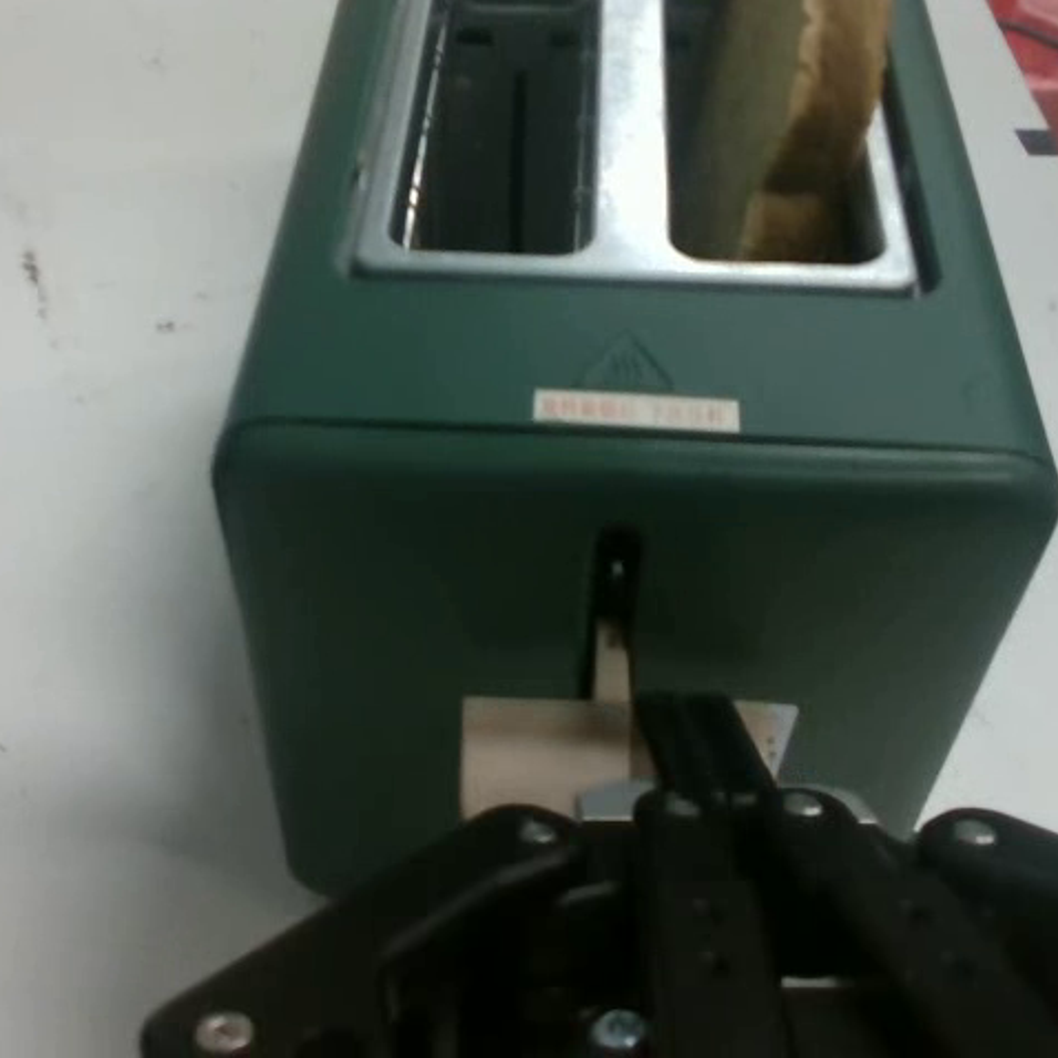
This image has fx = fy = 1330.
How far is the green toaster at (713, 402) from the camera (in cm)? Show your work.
Physical size: about 12.3 cm
Opposite edges: (216, 457), (1023, 368)
Apparent size = sqrt((1023 - 216)^2 + (457 - 368)^2) = 812 px
Depth = focal length * physical size / apparent size = 1330 * 12.3 / 812 = 20.1 cm
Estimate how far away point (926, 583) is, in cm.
20.3
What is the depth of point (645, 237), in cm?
22.4
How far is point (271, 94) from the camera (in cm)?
54.5
